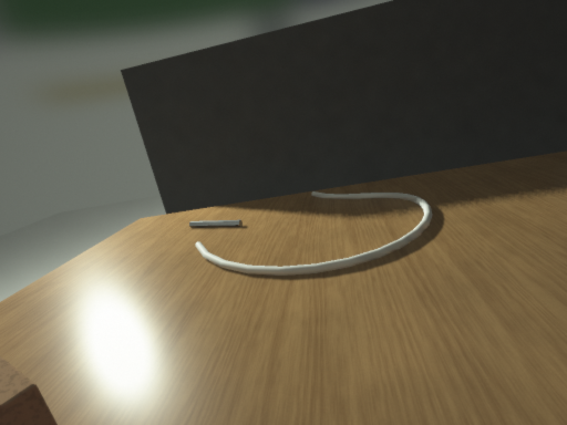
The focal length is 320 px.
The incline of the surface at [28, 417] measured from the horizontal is 90°.
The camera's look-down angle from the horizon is 17°.
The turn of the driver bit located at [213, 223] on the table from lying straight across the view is 26°.
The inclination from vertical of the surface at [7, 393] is 89°.
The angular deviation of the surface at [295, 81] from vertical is 0°.
